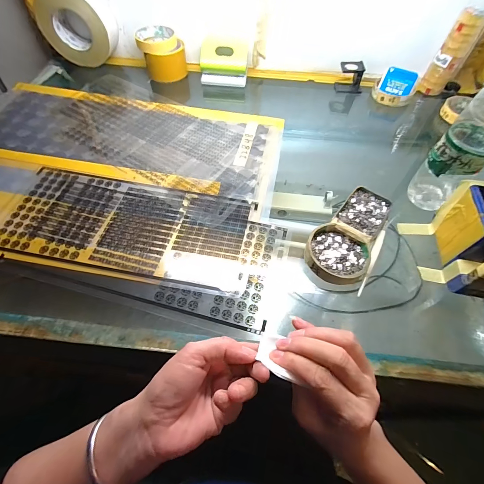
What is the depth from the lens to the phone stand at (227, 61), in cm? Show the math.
Opposite edges: (223, 36), (223, 87)
Real span across the line of sight ≈ 10.7 cm
Span in the image = 87 - 36 = 51 px
Focal length ≈ 280 px
Distance from the camera = focal length · real span / span in the image = 280 · 10.7 / 51 = 58.7 cm
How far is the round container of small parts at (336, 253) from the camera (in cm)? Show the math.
Opposite edges: (304, 253), (369, 253)
Real span across the line of sight ≈ 8.7 cm
Span in the image = 369 - 304 = 65 px
Distance from the camera = focal length · real span / span in the image = 280 · 8.7 / 65 = 37.5 cm
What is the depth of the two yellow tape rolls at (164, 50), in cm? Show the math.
Opposite edges: (161, 25), (161, 83)
Real span across the line of sight ≈ 12.5 cm
Span in the image = 83 - 25 = 58 px
Distance from the camera = focal length · real span / span in the image = 280 · 12.5 / 58 = 60.3 cm
